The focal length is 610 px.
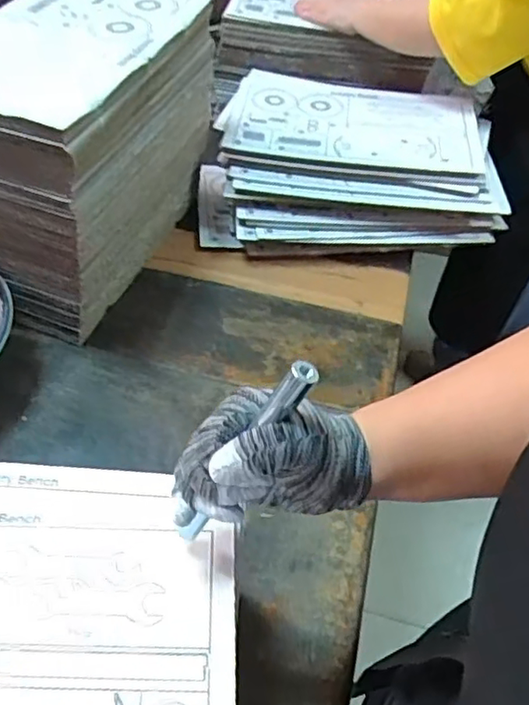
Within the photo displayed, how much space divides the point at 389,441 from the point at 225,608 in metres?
0.162

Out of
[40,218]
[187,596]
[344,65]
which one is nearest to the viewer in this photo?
[187,596]

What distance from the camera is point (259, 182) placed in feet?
3.014

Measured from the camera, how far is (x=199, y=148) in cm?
92.3

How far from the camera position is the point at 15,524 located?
436 mm

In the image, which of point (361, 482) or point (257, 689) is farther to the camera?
point (257, 689)

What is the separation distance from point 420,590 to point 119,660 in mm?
1074

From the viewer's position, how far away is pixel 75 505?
45.6 centimetres

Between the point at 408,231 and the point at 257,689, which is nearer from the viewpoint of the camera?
the point at 257,689

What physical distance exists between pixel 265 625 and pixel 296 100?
823 mm

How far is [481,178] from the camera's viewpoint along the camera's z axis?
0.901 meters

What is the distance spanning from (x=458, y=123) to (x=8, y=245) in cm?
70.8

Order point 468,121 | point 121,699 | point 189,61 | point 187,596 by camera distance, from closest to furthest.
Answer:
point 121,699 → point 187,596 → point 189,61 → point 468,121

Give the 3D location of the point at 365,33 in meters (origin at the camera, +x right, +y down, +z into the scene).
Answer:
(0.170, -0.550, 1.114)

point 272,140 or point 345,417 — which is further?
point 272,140

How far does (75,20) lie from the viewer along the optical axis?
764 mm

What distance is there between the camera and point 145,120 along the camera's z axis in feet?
2.411

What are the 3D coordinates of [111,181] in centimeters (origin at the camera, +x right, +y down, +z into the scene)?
(-17.4, -19.3, 68.8)

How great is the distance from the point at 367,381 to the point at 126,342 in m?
0.321

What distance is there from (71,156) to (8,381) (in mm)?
307

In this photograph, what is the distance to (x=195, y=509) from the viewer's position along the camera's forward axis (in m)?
0.374

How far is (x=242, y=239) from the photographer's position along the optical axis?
3.044 ft

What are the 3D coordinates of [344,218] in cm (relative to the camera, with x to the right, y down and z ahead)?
(11.6, -19.5, 92.5)
